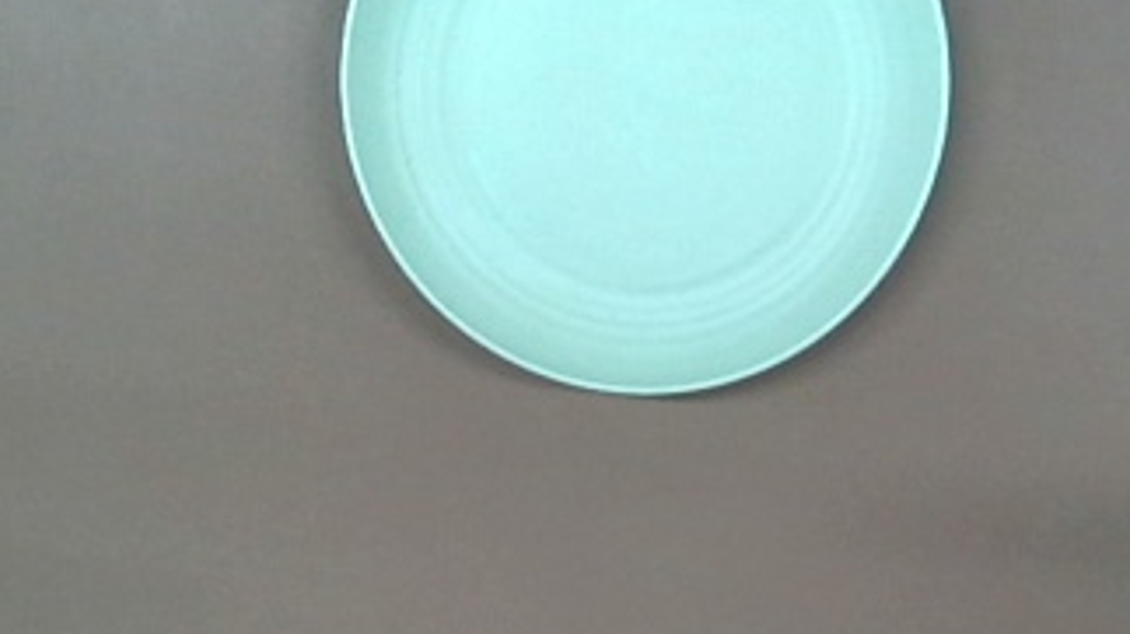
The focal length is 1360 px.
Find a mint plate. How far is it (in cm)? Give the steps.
Position in the image: (641, 71)
Endpoints: (341, 80), (949, 80)
Apparent size = 949 − 341 = 608 px
Physical size ≈ 22.8 cm
Distance from the camera = focal length × physical size ÷ apparent size = 1360 × 22.8 ÷ 608 = 51.0 cm
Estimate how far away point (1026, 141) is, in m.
0.526
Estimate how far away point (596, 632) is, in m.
0.571
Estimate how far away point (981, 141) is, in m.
0.527
